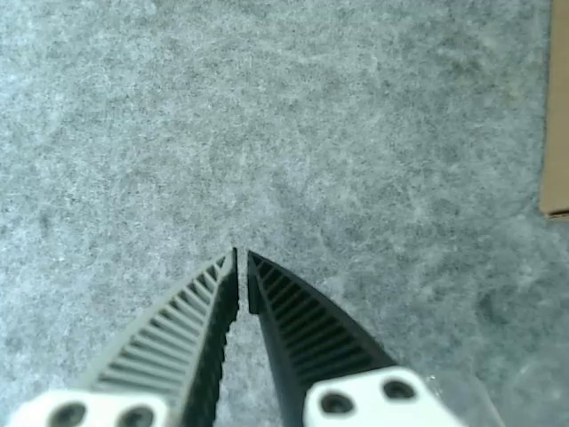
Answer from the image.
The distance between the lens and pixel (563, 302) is 0.168 meters.
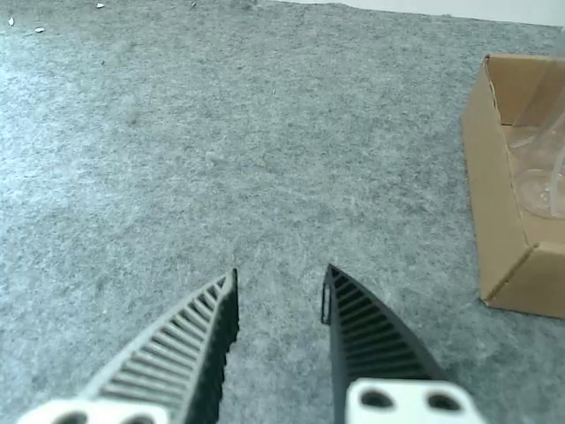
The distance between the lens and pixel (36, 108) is 0.340 meters.
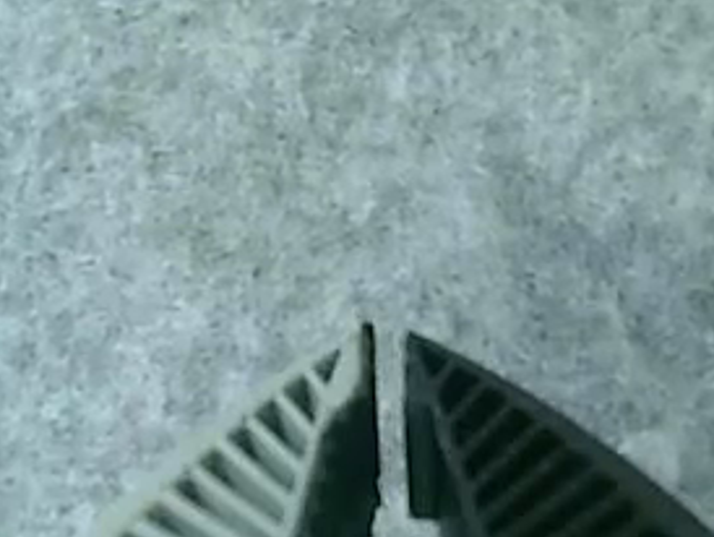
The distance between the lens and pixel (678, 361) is 0.166 meters.
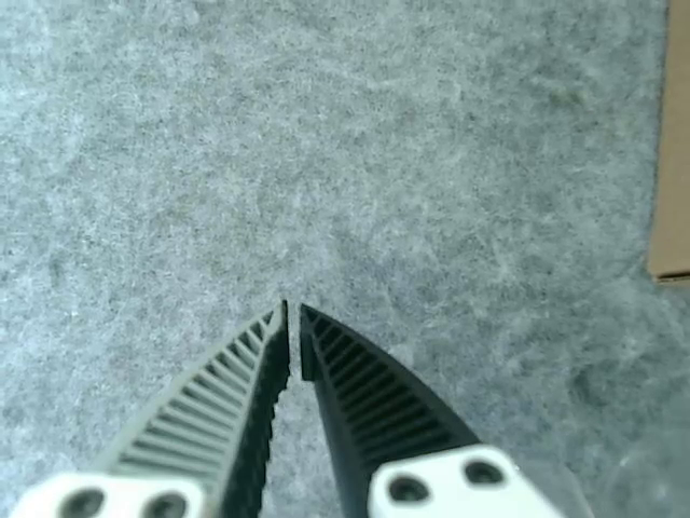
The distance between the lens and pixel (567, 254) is 0.168 meters.
